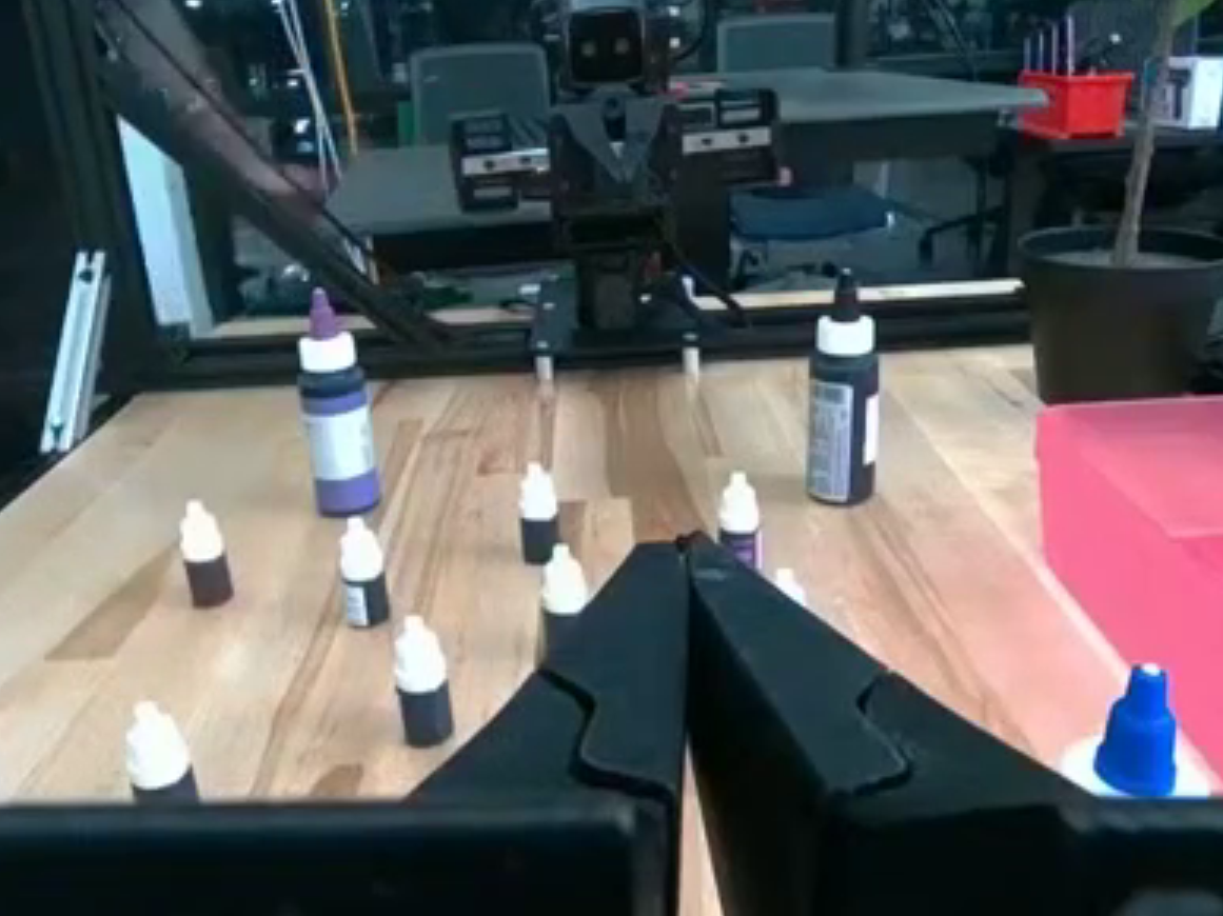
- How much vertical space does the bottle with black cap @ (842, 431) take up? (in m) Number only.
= 0.096
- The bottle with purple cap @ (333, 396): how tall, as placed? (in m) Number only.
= 0.096
